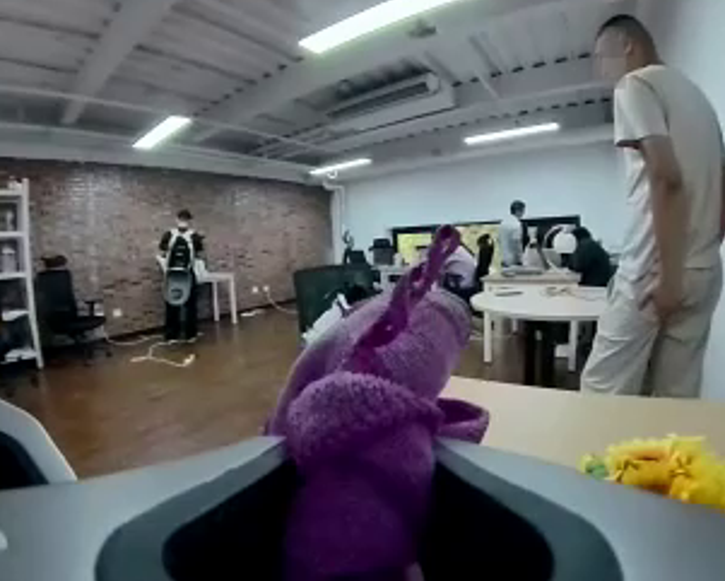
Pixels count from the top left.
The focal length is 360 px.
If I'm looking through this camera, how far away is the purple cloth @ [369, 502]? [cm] 8.0cm.
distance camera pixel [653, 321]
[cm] 85.3cm.
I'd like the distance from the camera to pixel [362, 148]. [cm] 483.2cm.
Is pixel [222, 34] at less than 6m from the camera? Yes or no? Yes.
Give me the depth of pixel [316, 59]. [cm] 280.3cm.
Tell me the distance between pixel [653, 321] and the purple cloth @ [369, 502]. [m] 1.121m.
